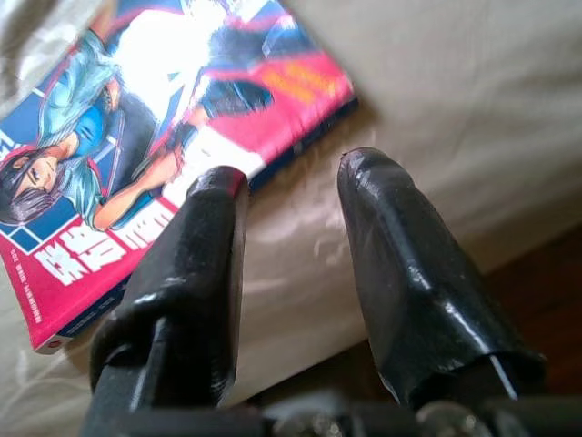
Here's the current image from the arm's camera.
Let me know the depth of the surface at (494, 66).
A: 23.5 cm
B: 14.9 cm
B: 14.9 cm
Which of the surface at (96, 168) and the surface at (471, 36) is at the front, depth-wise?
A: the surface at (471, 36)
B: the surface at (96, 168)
A: the surface at (471, 36)
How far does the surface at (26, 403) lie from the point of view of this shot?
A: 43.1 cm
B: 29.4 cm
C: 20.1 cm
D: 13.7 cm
C: 20.1 cm
